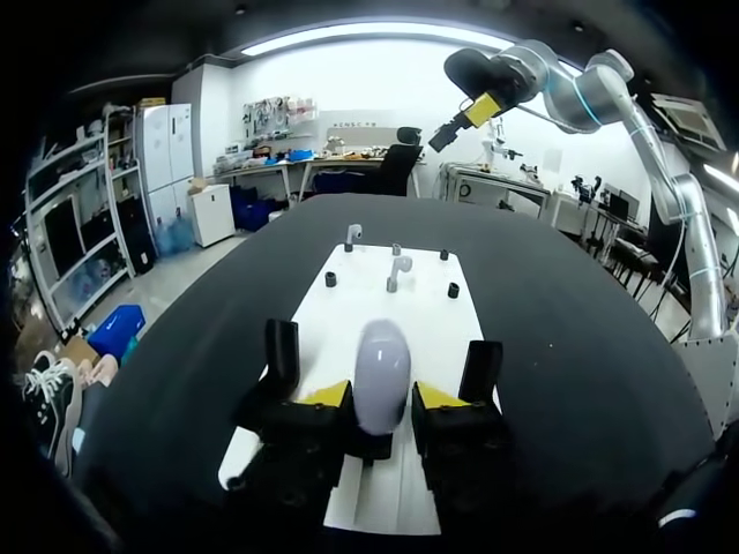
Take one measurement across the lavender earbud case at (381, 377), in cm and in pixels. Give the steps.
Physical size ≈ 2.3 cm
Edges: (354, 374), (409, 381)
Apparent size = √((409 - 354)² + (381 - 374)²) = 55 px
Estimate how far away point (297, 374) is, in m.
0.136
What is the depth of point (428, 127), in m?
2.442
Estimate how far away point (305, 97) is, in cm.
226.0
